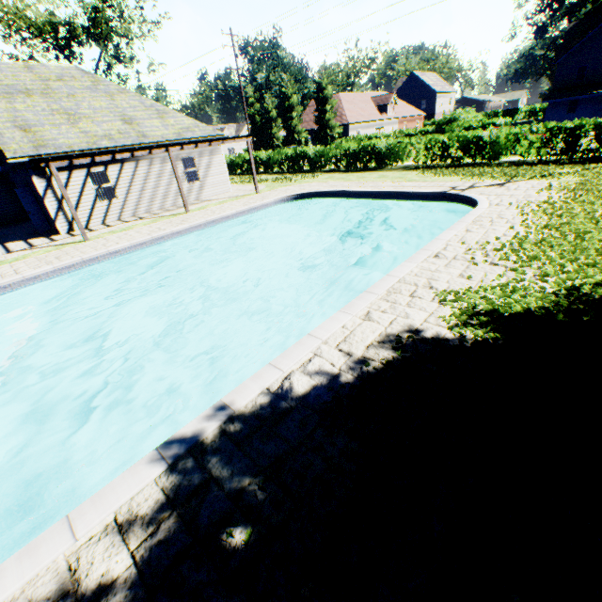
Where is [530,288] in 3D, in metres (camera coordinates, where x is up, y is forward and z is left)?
(0.22, 5.12, -3.89)

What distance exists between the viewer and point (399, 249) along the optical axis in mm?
15016

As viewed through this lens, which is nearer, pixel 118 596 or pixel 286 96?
pixel 118 596

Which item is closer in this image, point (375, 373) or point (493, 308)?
point (375, 373)

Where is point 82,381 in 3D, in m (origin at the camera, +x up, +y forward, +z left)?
(-2.18, 8.15, 5.92)

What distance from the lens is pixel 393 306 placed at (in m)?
5.26

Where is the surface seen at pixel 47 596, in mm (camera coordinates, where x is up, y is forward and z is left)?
(-2227, 2266, 1908)

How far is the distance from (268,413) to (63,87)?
70.6 feet

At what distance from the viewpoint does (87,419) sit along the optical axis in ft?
22.6

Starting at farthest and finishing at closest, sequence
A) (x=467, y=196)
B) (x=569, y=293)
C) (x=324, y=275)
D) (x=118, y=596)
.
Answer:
1. (x=324, y=275)
2. (x=467, y=196)
3. (x=569, y=293)
4. (x=118, y=596)

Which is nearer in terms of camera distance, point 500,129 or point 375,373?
point 375,373

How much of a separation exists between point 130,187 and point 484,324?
18.0 meters

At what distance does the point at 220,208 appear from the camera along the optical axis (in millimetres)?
15695

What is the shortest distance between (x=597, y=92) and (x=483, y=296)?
155 ft

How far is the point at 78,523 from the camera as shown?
8.74ft

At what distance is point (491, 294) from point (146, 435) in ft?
23.8

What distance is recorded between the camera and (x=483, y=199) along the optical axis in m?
10.6

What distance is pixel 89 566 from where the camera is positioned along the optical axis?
7.88 feet

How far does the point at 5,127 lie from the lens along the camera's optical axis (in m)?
13.2

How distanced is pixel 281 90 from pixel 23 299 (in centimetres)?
4638

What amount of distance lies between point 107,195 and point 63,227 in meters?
2.71

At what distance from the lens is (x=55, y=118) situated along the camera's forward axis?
14594mm

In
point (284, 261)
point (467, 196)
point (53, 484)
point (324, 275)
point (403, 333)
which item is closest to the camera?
point (403, 333)
